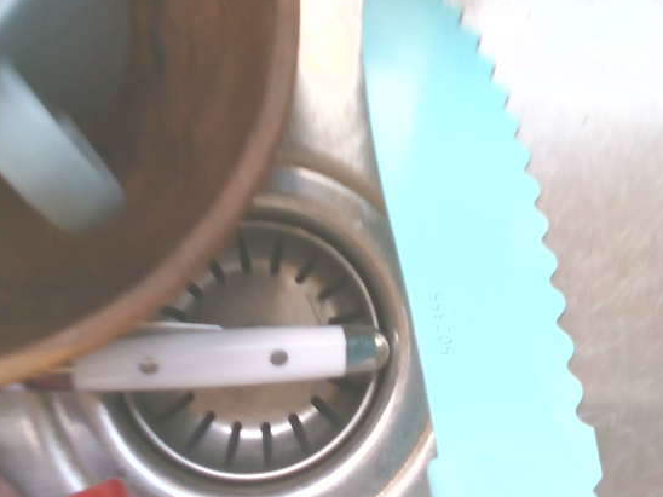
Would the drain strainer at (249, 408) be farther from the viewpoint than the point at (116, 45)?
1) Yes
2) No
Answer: 1
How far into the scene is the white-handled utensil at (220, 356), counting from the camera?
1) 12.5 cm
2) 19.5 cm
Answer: 2
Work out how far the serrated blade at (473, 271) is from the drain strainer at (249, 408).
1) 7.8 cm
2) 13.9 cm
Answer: 1
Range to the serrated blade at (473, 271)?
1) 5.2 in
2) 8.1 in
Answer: 2
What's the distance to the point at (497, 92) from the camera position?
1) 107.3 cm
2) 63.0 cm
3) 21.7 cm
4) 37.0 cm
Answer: 3
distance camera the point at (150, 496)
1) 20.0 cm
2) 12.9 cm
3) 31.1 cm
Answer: 1
